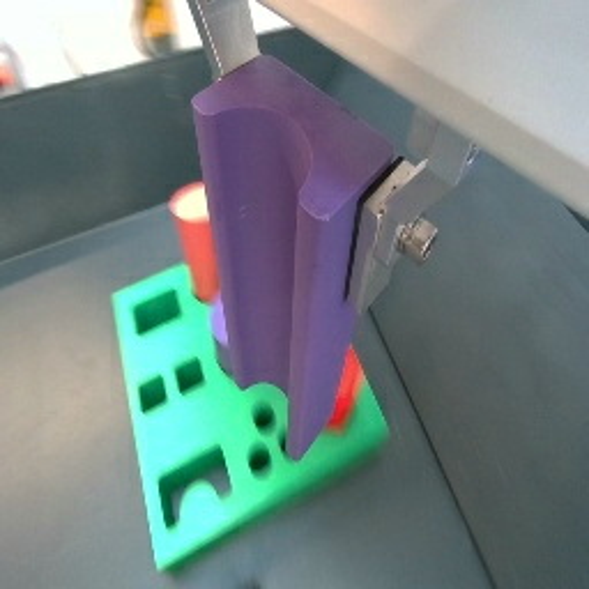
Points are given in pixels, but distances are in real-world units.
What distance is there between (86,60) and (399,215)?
0.526 m

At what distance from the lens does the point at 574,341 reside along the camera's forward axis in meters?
0.311

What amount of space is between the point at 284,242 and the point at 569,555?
329mm

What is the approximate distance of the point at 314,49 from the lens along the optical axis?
51.1cm

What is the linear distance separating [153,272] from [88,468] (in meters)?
0.198

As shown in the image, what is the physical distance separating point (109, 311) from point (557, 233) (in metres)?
0.501

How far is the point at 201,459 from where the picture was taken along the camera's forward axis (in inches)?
13.62

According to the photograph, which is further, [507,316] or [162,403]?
[162,403]

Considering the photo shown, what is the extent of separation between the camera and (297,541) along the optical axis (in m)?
0.352

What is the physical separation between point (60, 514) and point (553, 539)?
0.459 metres

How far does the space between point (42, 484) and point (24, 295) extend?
201mm

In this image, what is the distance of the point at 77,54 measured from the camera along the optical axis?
469 mm

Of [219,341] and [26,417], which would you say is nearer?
[219,341]

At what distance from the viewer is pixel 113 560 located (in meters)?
0.341

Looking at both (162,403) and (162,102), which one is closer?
(162,403)

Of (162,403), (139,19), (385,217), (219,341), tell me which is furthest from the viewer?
(139,19)

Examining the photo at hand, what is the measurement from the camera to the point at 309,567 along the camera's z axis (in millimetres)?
342

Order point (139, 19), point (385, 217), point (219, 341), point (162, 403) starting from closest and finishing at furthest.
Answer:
point (385, 217), point (219, 341), point (162, 403), point (139, 19)

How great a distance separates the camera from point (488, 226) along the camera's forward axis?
0.370 meters

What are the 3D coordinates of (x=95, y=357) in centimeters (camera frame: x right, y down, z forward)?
(-23.3, 5.8, 43.2)

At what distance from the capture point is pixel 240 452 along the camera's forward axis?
339 millimetres

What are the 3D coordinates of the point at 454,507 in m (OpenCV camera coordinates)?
(0.172, 0.165, 0.367)

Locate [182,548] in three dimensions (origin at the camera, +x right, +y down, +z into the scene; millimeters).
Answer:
(-89, 163, 303)
